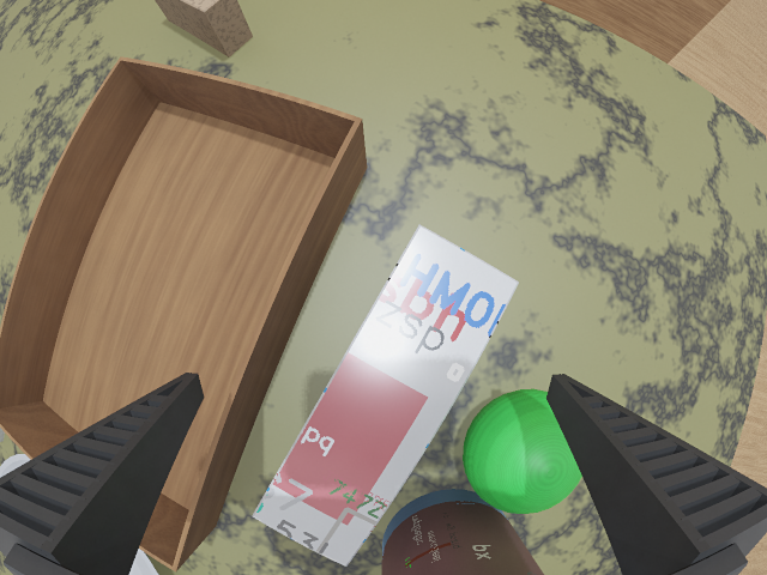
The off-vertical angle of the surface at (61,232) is 0 deg.
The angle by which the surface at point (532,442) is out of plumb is 60 deg.
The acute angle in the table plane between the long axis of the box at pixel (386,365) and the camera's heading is 30 deg.
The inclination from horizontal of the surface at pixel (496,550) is 90 deg.
